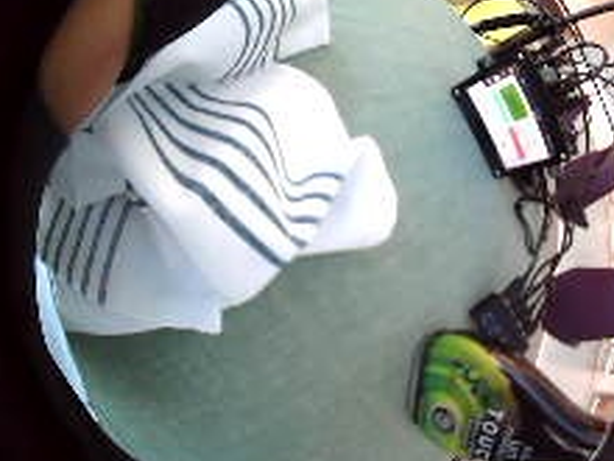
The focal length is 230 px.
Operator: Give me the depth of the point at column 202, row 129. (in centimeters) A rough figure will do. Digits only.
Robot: 8
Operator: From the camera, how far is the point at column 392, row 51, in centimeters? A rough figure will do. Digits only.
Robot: 18
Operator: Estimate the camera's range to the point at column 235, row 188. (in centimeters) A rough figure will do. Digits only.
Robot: 8
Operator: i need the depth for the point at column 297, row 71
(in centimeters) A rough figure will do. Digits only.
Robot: 14
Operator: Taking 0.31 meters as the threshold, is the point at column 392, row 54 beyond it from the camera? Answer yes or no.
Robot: No.
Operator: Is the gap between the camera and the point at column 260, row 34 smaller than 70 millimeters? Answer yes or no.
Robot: No.
